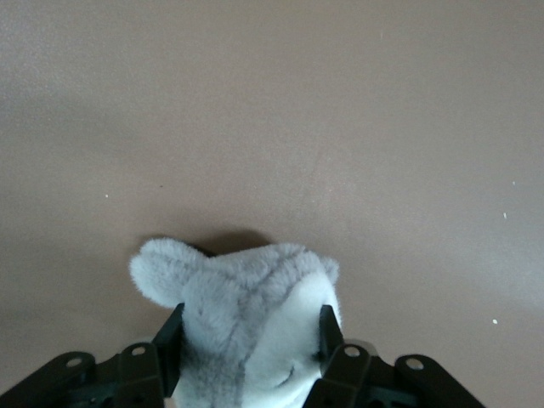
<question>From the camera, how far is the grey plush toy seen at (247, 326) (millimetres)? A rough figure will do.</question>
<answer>Maybe 134 mm.</answer>
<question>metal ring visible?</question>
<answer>No</answer>
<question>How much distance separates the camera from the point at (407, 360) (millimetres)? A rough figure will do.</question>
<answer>It's 108 mm away.</answer>
